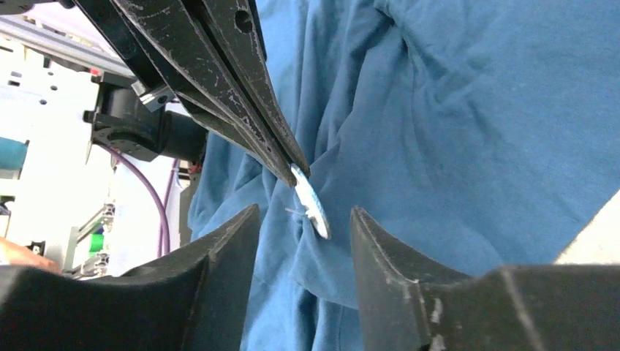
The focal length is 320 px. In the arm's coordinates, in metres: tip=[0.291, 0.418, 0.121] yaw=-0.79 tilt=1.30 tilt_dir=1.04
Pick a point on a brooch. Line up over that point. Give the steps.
Brooch: pixel (313, 203)
Going straight down, the gripper lands at: (317, 216)
Gap right in the image ≈ -0.001 m
Gap up in the image ≈ 0.007 m
Image right, in the arm's axes = (cos(yaw), sin(yaw)) = (cos(-0.79), sin(-0.79)) = (0.704, -0.710)
Image up, in the arm's axes = (-sin(yaw), cos(yaw)) = (0.710, 0.704)
Move = gap right * image right + gap up * image up = -0.001 * (0.704, -0.710) + 0.007 * (0.710, 0.704) = (0.004, 0.006) m
New position = tip + move = (0.291, 0.418) + (0.004, 0.006) = (0.295, 0.424) m
Distance to move = sqrt(0.004^2 + 0.006^2) = 0.007 m
Lined up before the move (within 0.02 m)? 0.007 < 0.02, so yes
